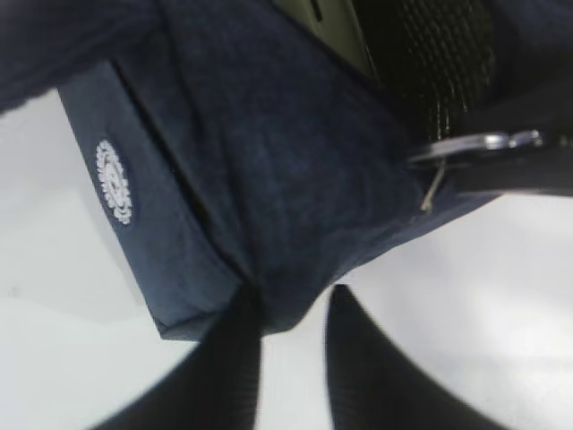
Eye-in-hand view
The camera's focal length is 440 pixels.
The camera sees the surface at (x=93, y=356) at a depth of 23.1 cm.
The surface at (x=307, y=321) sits 25.9 cm from the camera.
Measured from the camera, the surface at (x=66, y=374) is 22.6 cm away.
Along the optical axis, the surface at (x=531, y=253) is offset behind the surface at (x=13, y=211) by 7.9 cm.
